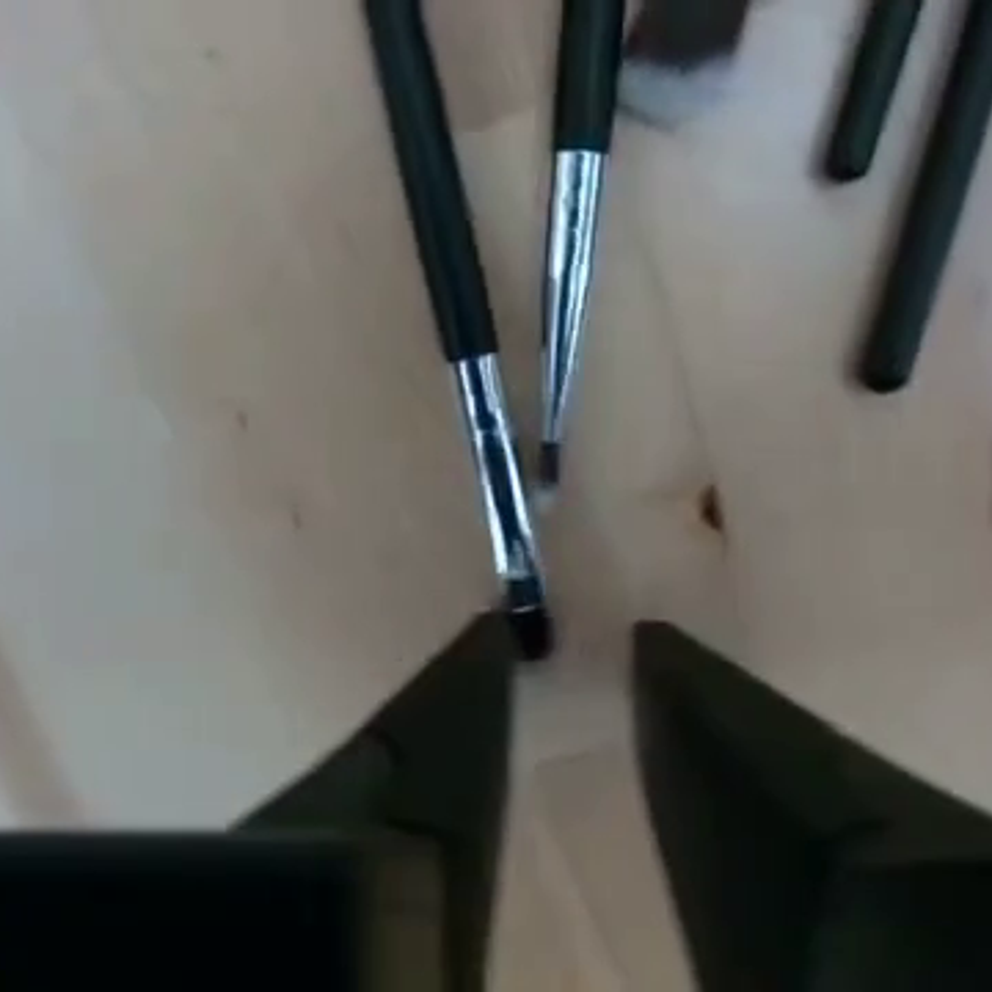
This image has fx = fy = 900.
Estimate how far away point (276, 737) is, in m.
0.103
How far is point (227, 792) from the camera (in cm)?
10.5
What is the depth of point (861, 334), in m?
0.088
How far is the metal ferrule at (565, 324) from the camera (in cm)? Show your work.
True size ≈ 2.8 cm
Edge pixels: (555, 443), (581, 152)
Size in pixels = √((581 − 555)² + (443 − 152)²) = 292 px
Depth = focal length × true size ÷ size in pixels = 900 × 2.8 ÷ 292 = 8.6 cm
